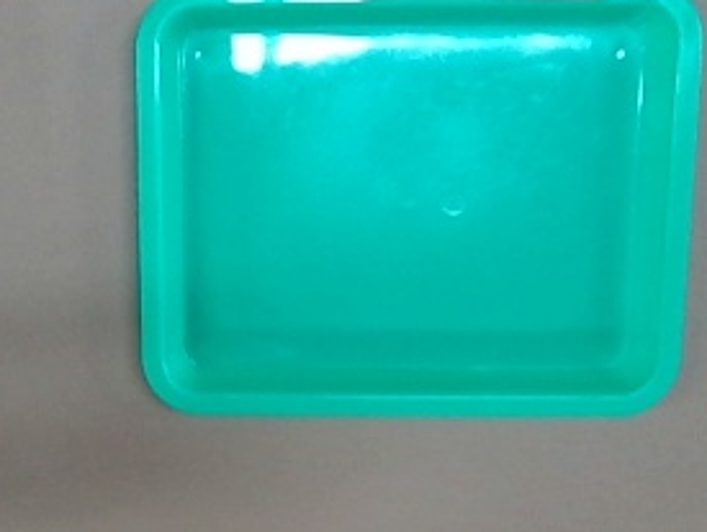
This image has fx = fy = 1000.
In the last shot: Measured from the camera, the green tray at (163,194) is 610 mm away.
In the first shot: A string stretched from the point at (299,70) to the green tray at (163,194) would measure 114 mm.
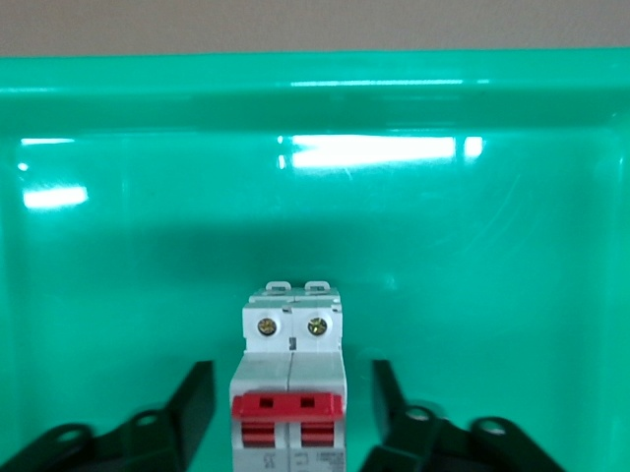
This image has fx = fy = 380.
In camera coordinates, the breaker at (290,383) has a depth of 122 mm.
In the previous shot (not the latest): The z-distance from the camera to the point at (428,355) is 654 mm.
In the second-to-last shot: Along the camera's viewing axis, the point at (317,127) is 628 mm out.
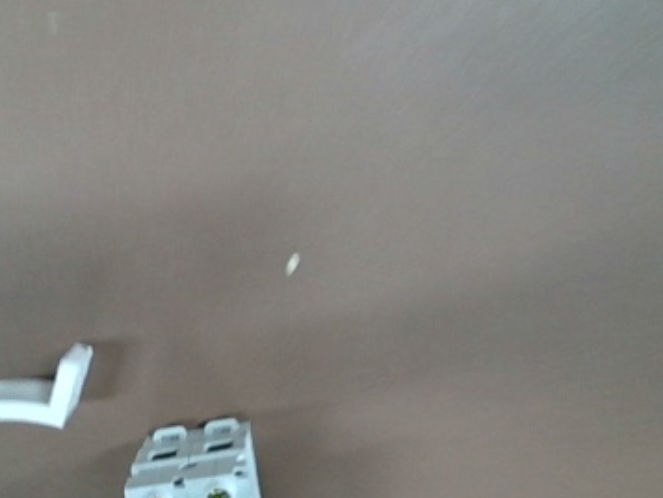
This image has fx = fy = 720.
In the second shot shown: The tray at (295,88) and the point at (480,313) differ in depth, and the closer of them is the tray at (295,88).
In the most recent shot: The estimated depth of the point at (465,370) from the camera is 245 mm.
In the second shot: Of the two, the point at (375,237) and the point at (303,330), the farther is the point at (375,237).
